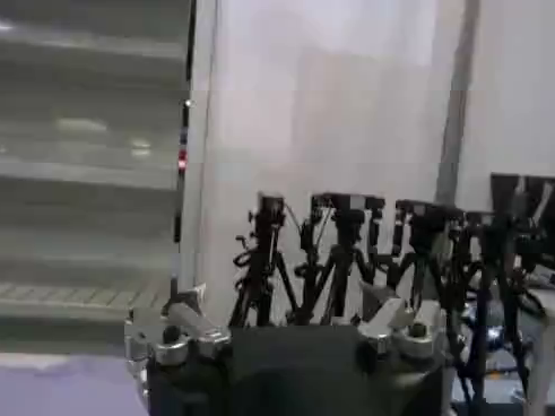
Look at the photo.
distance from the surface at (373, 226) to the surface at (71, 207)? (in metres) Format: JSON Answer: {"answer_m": 1.07}
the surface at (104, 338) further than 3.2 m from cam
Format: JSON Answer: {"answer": false}
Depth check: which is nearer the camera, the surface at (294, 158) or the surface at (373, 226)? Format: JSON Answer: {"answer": "surface at (373, 226)"}
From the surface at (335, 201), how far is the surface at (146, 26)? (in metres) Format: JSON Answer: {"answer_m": 0.93}
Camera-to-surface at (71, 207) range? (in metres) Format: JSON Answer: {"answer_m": 1.32}
